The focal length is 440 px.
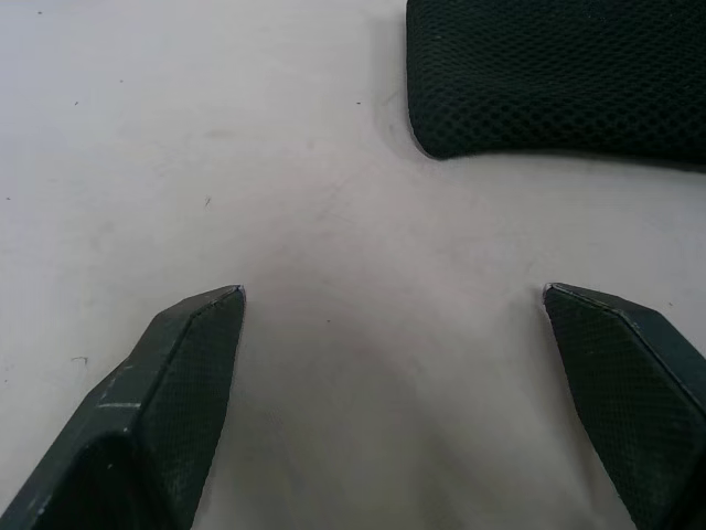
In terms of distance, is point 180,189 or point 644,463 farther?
point 180,189

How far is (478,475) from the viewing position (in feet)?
0.282

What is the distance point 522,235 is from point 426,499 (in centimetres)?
6.7

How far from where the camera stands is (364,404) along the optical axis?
0.308 ft

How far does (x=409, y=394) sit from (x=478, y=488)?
2.2 centimetres

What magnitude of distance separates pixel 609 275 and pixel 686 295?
0.061ft

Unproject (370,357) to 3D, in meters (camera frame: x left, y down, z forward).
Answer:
(-0.004, 0.021, 0.099)

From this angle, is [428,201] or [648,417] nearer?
[648,417]

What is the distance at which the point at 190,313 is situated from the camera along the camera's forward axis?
0.076 m

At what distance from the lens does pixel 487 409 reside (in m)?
0.092

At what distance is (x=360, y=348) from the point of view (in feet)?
0.328

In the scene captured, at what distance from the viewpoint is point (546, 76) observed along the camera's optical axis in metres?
0.125

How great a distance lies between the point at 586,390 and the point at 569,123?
0.075m

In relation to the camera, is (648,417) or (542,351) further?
(542,351)

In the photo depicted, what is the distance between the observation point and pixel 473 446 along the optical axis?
0.089 meters

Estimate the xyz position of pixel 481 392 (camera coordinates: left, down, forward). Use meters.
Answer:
(-0.028, 0.027, 0.094)

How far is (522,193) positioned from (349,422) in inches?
2.98

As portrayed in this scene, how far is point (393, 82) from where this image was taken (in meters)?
0.140

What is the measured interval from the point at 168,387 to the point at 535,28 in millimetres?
144

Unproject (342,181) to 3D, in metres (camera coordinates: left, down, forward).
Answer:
(0.003, -0.024, 0.123)

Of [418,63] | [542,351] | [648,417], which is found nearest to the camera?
[648,417]

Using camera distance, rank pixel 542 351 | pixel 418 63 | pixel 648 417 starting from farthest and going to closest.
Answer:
pixel 418 63
pixel 542 351
pixel 648 417

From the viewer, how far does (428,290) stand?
0.106 m
